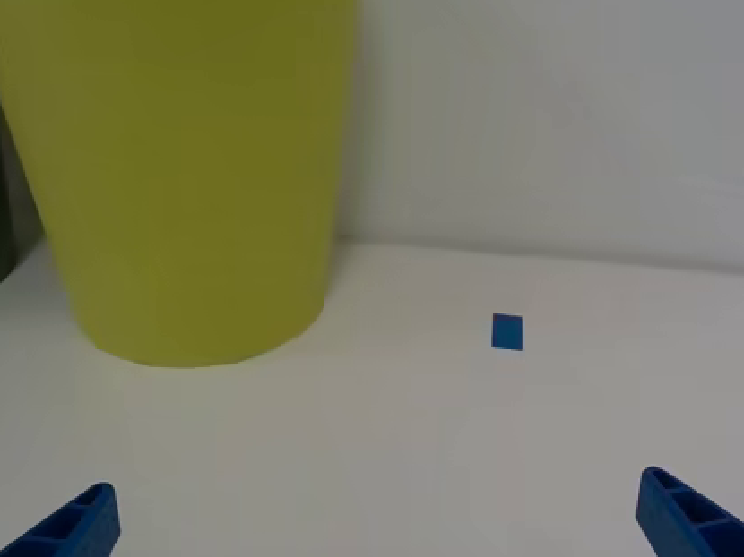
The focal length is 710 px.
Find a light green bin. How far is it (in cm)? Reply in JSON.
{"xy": [192, 113], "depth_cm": 30.5}
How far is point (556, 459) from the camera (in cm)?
34.1
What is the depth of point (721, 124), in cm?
45.7
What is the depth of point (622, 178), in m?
0.486
